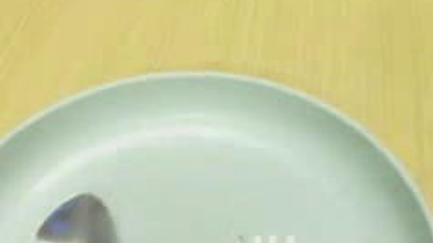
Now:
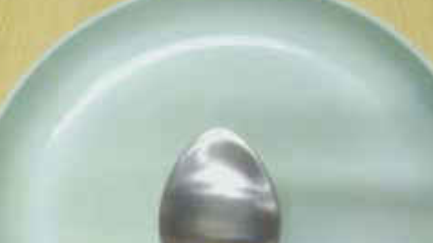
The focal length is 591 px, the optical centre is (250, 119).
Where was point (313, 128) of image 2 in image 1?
[279, 223]
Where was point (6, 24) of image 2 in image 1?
out of view
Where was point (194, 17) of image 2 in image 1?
[177, 106]
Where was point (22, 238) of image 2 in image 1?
out of view
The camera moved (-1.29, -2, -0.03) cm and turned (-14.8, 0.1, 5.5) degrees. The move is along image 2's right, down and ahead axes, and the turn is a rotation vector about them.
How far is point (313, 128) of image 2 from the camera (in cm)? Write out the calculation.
Same point in image 1: (279, 223)
Lens distortion: too large to triangulate
Estimated depth ~ 24.7 cm
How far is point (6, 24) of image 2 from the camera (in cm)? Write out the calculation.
Same point in image 1: out of view, so can't triangulate
Estimated depth ~ 29.1 cm
